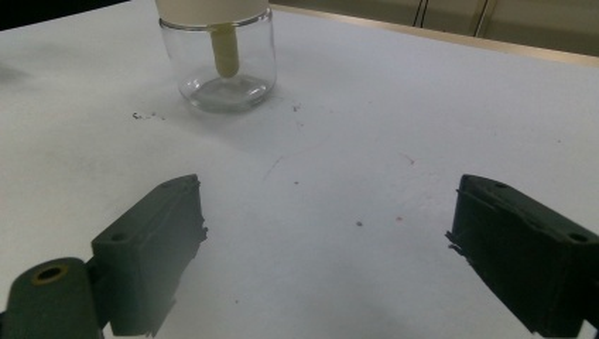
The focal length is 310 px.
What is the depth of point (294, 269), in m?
0.146
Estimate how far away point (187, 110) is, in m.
0.256
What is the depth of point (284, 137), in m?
0.225
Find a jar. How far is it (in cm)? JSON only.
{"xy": [216, 34], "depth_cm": 20.8}
